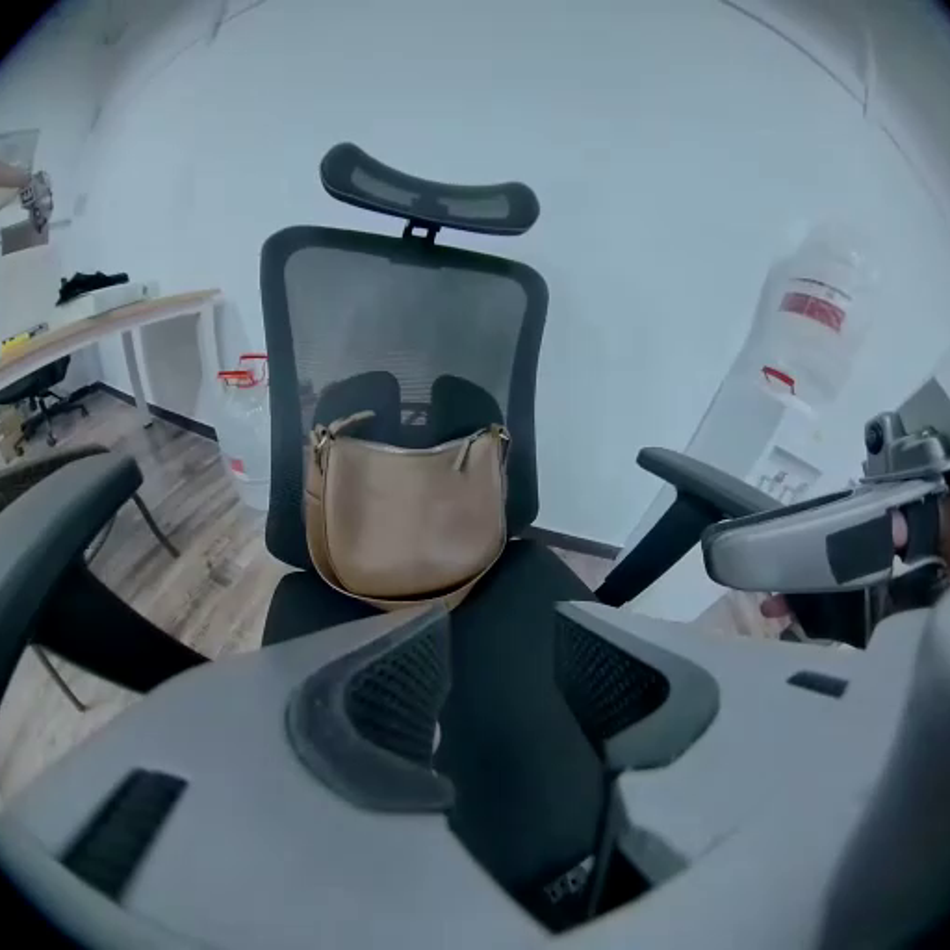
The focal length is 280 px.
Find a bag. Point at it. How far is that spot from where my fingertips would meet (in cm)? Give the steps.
Where the fingertips would meet: at (513, 603), depth ≈ 11.0 cm
Bag: at (403, 526), depth ≈ 36.1 cm
Forward = object depth - fingertip depth = 36.1 - 11.0 = 25.1 cm
Right of the fingertips ≈ -13.0 cm
Down from the fingertips ≈ 1.6 cm
Total distance = sqrt(forward^2 + right^2 + down^2) = sqrt(25.1^2 + (-13.0)^2 + 1.6^2) = 28.3 cm
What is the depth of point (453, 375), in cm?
45.1
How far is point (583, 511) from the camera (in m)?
0.986
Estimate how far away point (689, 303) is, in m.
0.589
